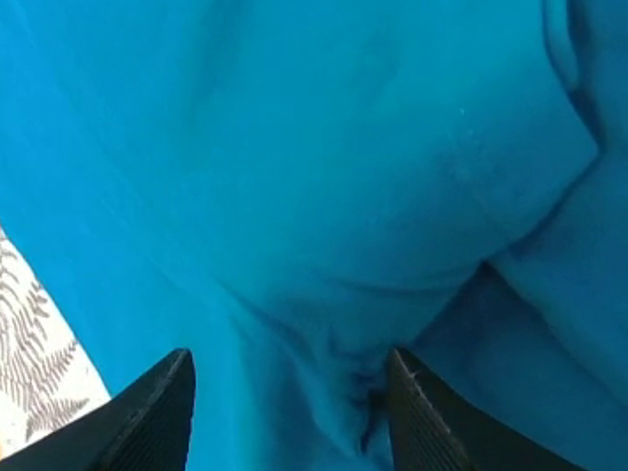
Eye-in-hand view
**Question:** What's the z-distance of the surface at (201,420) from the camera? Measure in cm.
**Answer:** 20.0 cm

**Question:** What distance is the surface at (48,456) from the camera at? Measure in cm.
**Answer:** 8.6 cm

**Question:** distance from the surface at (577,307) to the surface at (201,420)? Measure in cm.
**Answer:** 11.5 cm

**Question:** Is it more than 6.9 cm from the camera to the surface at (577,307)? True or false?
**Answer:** true

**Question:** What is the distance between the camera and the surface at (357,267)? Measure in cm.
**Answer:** 14.8 cm

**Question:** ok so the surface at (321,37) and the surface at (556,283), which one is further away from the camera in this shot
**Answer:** the surface at (321,37)

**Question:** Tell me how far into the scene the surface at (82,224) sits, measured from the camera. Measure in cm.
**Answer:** 22.6 cm

